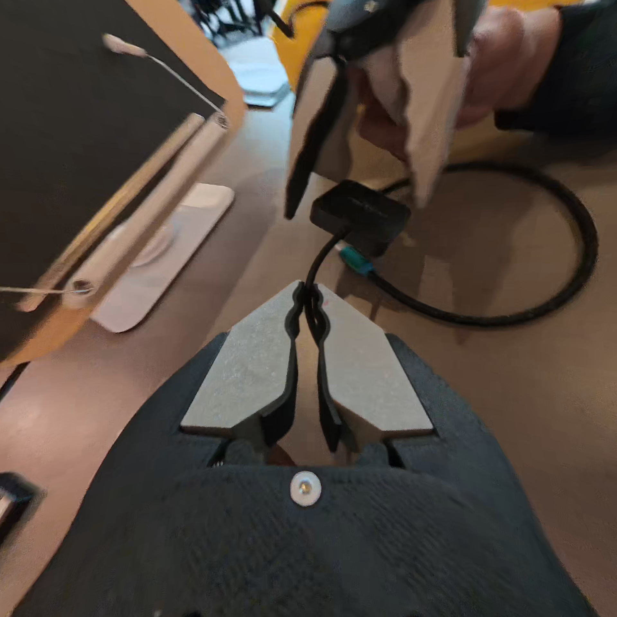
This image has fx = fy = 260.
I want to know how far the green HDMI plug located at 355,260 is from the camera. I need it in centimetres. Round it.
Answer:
about 22 cm
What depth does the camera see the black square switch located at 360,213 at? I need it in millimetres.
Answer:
about 171 mm
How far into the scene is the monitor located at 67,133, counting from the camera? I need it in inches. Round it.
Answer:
about 7 in
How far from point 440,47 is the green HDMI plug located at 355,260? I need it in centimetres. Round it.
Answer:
about 13 cm
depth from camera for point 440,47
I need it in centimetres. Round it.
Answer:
about 12 cm
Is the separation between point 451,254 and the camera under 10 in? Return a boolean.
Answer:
true
